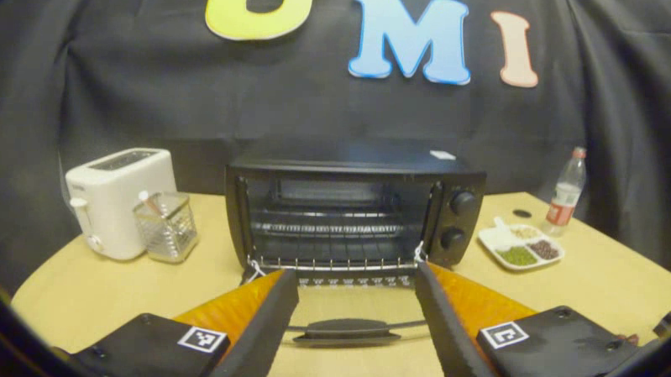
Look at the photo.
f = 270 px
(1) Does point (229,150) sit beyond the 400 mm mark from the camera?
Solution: Yes.
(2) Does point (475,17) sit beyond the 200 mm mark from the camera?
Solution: Yes.
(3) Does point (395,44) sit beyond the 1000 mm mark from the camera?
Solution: No.
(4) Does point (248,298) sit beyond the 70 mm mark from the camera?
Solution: Yes.
